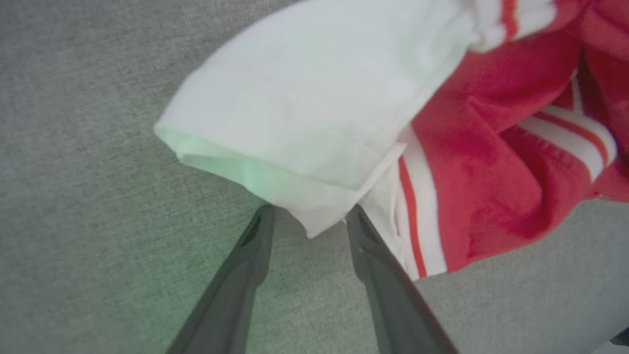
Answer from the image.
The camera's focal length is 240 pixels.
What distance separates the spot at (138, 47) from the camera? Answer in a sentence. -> From the viewpoint of this photo, the spot at (138, 47) is 9.2 centimetres away.
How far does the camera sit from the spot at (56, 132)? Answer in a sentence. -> Along the camera's viewing axis, the spot at (56, 132) is 9.0 centimetres out.
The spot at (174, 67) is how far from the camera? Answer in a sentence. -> The image puts the spot at (174, 67) at a depth of 9.4 centimetres.
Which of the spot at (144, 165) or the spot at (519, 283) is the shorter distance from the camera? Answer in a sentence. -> The nearer to the camera, of the spot at (144, 165) and the spot at (519, 283), is the spot at (144, 165).
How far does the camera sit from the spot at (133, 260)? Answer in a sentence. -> The camera sees the spot at (133, 260) at a depth of 10.3 centimetres.
